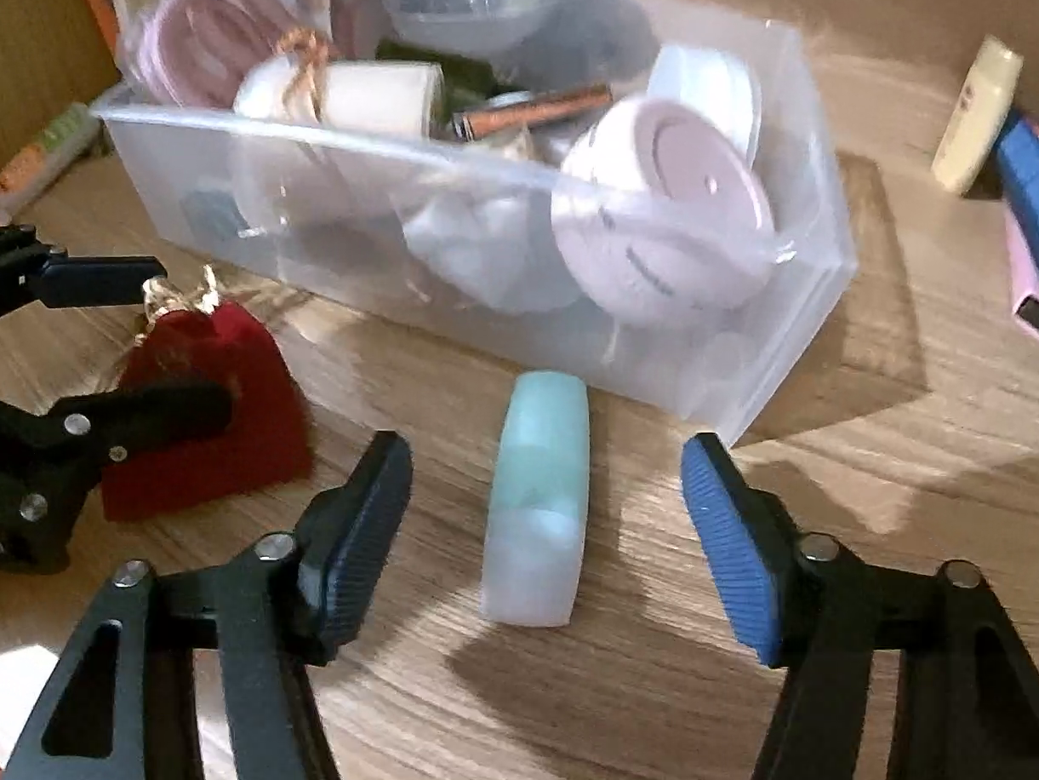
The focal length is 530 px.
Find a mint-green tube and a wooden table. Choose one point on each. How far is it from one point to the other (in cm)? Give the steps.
Mint-green tube: pixel (537, 497), depth ≈ 12.5 cm
Wooden table: pixel (927, 500), depth ≈ 13.1 cm
Difference in the image plane ≈ 13.0 cm
Depth difference = 13.1 - 12.5 = 0.6 cm
Straight-line distance = √(difference in the image plane² + depth difference²) = √(13.0² + 0.6²) = 13.0 cm
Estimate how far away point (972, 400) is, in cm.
15.6
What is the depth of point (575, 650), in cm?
11.1
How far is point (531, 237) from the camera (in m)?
0.12
